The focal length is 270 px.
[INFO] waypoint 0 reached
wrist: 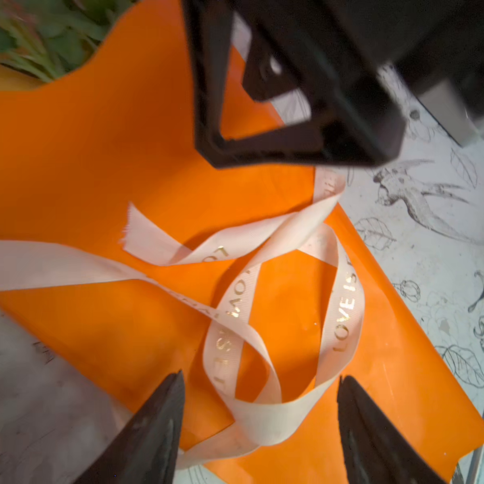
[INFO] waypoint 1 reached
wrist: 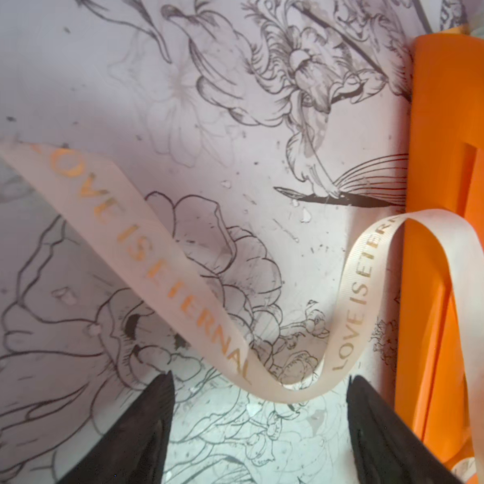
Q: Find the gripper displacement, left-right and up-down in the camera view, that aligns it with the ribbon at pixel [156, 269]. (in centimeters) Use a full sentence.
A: For the TCP to aim directly at the ribbon at pixel [156, 269], the required in-plane correction is 3.8 cm left and 3.1 cm up.
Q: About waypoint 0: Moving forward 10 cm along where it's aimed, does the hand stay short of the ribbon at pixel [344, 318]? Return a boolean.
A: false
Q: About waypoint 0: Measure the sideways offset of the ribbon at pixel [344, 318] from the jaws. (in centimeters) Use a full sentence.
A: Centering the tool tip on the ribbon at pixel [344, 318] calls for a sideways translation of 5.8 cm right.
